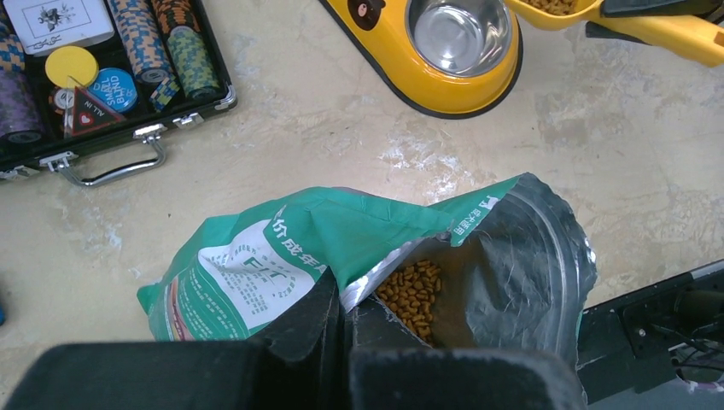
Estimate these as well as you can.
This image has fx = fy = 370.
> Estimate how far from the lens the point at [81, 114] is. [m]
Roughly 0.402 meters from the viewpoint.
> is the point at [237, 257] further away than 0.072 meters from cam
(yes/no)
yes
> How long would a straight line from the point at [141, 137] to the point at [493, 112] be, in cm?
roughly 43.4 centimeters
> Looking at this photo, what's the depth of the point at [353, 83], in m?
0.472 meters, roughly.
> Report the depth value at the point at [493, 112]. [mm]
Looks like 497 millimeters.
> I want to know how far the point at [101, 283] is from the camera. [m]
About 0.411 meters from the camera.
